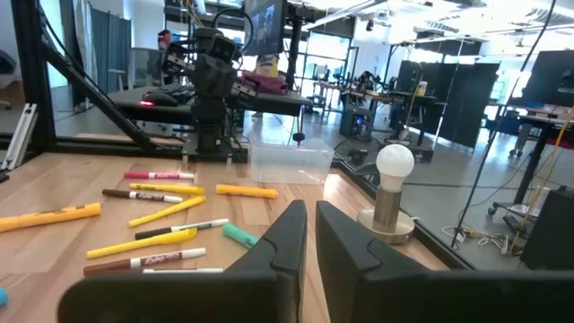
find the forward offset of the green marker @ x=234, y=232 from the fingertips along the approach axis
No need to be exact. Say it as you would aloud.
Twenty-seven centimetres

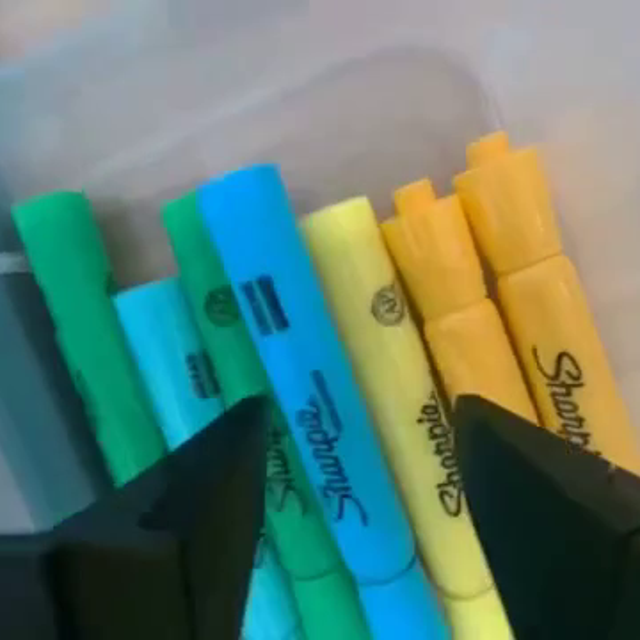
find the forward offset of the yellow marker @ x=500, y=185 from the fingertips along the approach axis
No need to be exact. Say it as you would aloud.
Three centimetres

